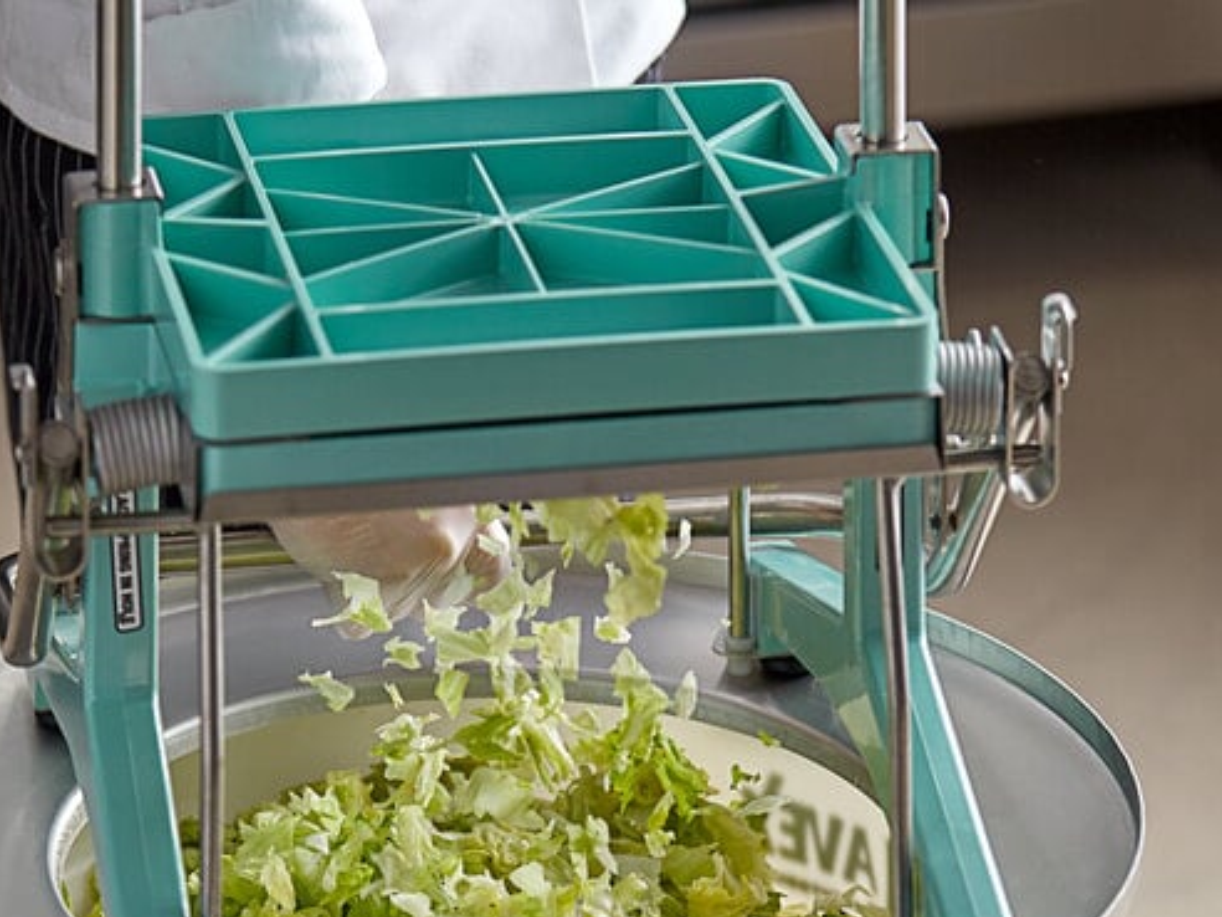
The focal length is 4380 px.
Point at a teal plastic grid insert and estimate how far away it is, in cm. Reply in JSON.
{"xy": [517, 267], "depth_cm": 193.0}
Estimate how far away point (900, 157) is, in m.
1.983
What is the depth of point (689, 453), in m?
1.847
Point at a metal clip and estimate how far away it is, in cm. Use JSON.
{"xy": [38, 513], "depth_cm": 188.4}
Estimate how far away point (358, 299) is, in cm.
190.6
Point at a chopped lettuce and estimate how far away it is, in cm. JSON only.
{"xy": [522, 841], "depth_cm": 231.6}
